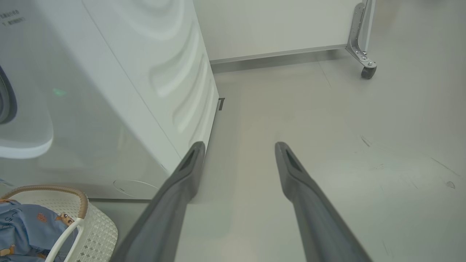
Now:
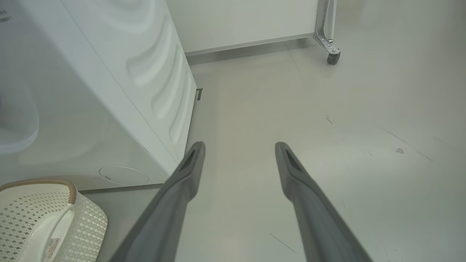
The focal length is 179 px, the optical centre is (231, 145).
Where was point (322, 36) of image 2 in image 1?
[356, 48]
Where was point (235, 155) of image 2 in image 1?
[256, 173]
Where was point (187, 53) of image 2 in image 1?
[212, 61]
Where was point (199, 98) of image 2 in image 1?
[221, 108]
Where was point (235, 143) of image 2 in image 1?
[256, 160]
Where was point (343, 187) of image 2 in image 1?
[383, 224]
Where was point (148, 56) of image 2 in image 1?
[173, 65]
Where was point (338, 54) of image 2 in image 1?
[374, 68]
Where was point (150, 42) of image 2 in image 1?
[176, 49]
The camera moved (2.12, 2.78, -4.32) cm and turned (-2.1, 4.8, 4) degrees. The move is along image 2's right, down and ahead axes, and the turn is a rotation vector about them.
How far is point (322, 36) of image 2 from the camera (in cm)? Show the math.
In image 1: (356, 48)
Lens distortion: small
Without the rotation = (356, 48) rotated by (2.1, -4.8, -4) degrees = (330, 37)
Parallax in x = 330 - 322 = 8 px, too small to triangulate
Depth ≈ 87.1 cm
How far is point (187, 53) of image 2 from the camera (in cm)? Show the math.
In image 1: (212, 61)
Lens distortion: small
Without the rotation = (212, 61) rotated by (2.1, -4.8, -4) degrees = (190, 54)
Parallax in x = 190 - 187 = 3 px, too small to triangulate
Depth ≈ 96.0 cm
